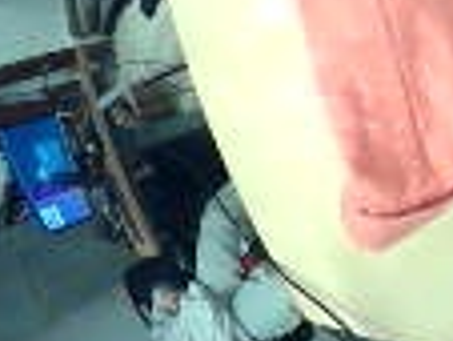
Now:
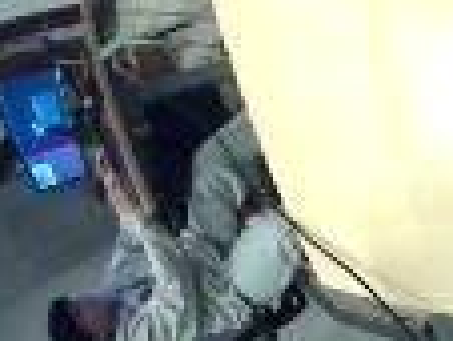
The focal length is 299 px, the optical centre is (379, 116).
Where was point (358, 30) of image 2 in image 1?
[303, 106]
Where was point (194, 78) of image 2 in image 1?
[193, 121]
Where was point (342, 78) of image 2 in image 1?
[296, 146]
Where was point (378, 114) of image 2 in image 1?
[328, 178]
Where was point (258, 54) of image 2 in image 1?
[229, 121]
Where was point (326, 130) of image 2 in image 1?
[289, 189]
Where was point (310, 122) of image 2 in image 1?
[276, 182]
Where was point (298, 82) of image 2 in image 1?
[263, 147]
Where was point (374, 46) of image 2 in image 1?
[317, 120]
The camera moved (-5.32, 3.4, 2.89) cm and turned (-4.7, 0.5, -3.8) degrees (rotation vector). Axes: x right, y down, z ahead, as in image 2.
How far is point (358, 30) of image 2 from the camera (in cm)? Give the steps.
Match in image 1: (303, 106)
Lens distortion: small
Without the rotation = (303, 106) rotated by (4.7, -0.5, 3.8) degrees = (301, 76)
Disparity in x = 301 - 358 = -57 px
Pixels from centre = 301 - 379 = -78 px
Depth = (focal length * move right - pixels from centre * move ahead) / disparity = (299 * (-5.32) - (-78) * 2.89) / (-57) = (-1590.68 - (-225.42)) / (-57) = -1365.26 / (-57) = 24.0 cm
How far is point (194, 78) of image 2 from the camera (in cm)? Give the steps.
Match in image 1: (193, 121)
Lens distortion: too large to triangulate
Depth: about 100.8 cm
